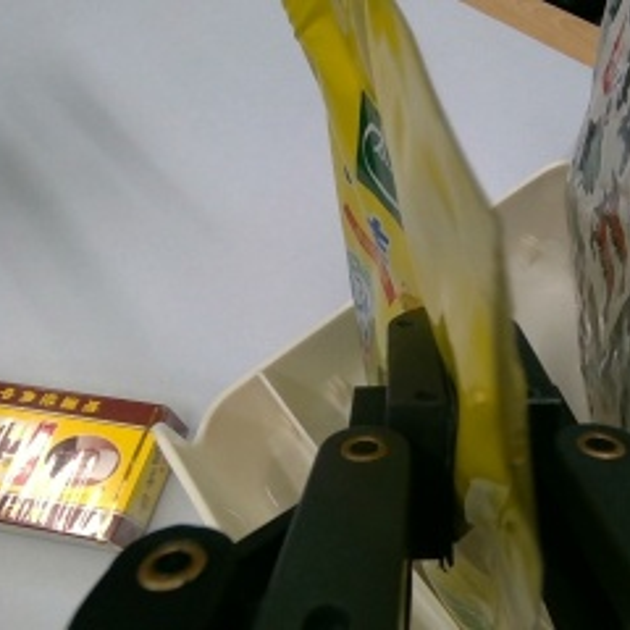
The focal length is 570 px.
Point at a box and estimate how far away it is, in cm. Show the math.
Position in the image: (27, 458)
Endpoints: (7, 525), (33, 386)
Size in pixels = √((33 − 7)² + (525 − 386)²) = 141 px
True size ≈ 6.2 cm
Depth = focal length × true size / size in pixels = 570 × 6.2 / 141 = 25.1 cm
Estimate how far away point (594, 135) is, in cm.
19.6
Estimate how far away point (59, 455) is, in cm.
23.9
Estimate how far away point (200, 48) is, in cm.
44.9
